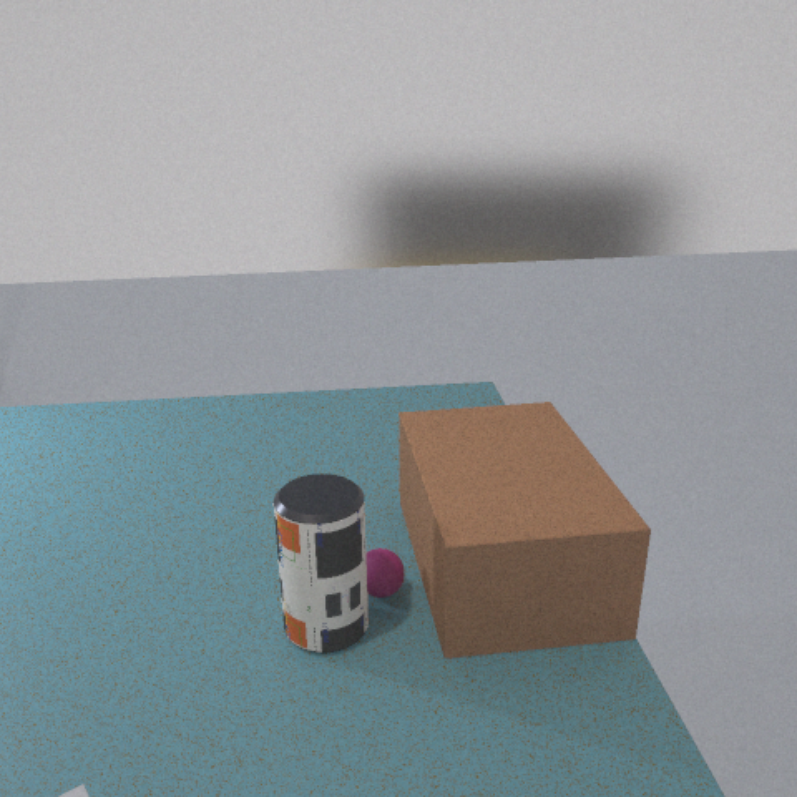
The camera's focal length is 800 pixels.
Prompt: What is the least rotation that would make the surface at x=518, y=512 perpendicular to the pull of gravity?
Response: roughly 0 deg

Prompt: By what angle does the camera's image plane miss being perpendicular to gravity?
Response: roughly 66 deg

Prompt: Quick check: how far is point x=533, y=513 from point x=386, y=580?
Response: roughly 13 centimeters

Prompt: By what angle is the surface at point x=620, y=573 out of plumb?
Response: roughly 0 deg

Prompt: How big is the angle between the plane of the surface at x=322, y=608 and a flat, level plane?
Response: roughly 90 deg

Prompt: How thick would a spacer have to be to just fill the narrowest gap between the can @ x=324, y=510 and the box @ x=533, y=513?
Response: roughly 5 centimeters

